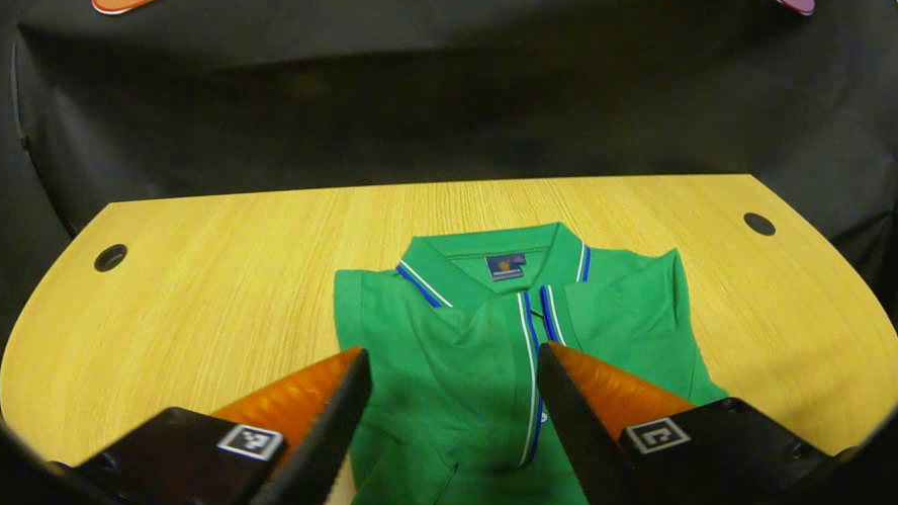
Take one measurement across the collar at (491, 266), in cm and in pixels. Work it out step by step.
True size ≈ 14.7 cm
Endpoints: (403, 276), (588, 257)
Size in pixels = √((588 − 403)² + (276 − 257)²) = 186 px
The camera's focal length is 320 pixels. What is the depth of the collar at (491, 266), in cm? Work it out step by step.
Depth = focal length × true size / size in pixels = 320 × 14.7 / 186 = 25.3 cm
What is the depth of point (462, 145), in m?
0.36
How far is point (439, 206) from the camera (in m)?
0.32
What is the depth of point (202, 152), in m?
0.33
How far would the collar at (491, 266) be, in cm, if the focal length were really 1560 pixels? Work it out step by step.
Depth = focal length × true size / size in pixels = 1560 × 14.7 / 186 = 123.3 cm
